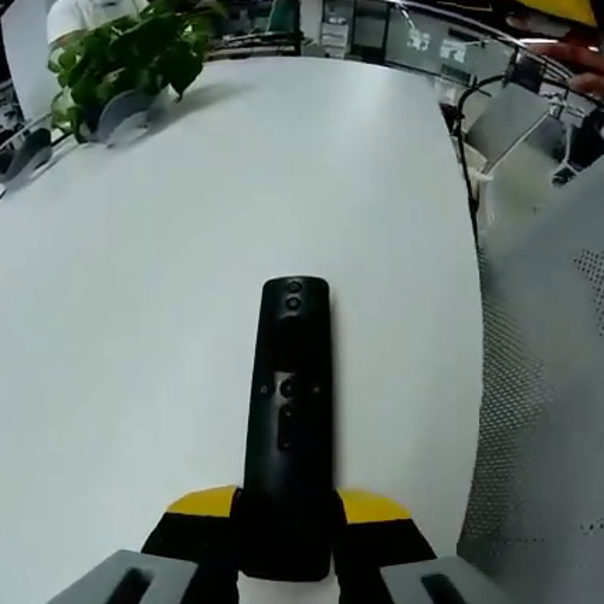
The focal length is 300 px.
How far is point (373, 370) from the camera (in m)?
0.15
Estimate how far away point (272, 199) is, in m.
0.23
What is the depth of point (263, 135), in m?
0.31
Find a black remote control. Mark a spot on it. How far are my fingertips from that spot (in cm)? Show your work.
Where the fingertips would meet: pixel (284, 455), depth ≈ 12.4 cm
Black remote control: pixel (285, 501), depth ≈ 9.7 cm
Ahead = object depth - fingertip depth = 9.7 - 12.4 = -2.7 cm
Right of the fingertips ≈ 0.1 cm
Down from the fingertips ≈ 0.8 cm
Straight-line distance = √(ahead² + right² + down²) = √((-2.7)² + 0.1² + 0.8²) = 2.8 cm
